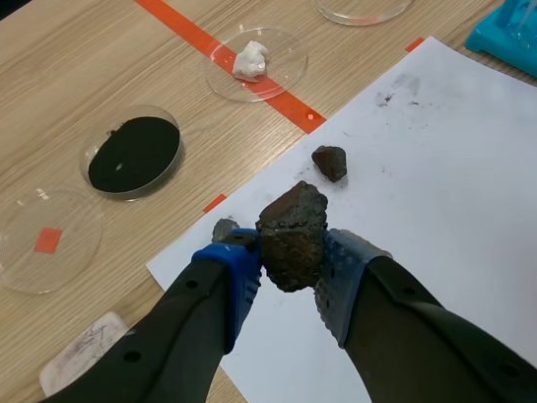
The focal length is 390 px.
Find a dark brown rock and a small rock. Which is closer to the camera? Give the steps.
Dark brown rock: at (293, 235), depth ~ 13.7 cm
Small rock: at (329, 163), depth ~ 27.1 cm
Depths: 13.7 < 27.1
Closer: dark brown rock
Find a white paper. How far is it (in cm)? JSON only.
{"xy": [438, 177], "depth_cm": 26.8}
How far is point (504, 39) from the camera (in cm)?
29.0
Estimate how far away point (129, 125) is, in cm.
33.8
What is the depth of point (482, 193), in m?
0.258
